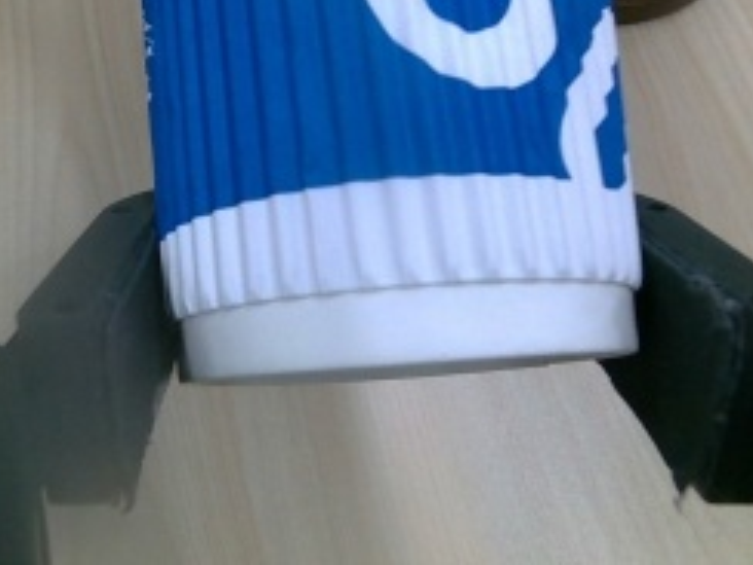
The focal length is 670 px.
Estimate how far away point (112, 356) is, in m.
0.069
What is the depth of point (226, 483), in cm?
18.3
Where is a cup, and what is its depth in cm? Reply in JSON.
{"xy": [399, 233], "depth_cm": 6.3}
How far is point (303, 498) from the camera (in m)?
0.182
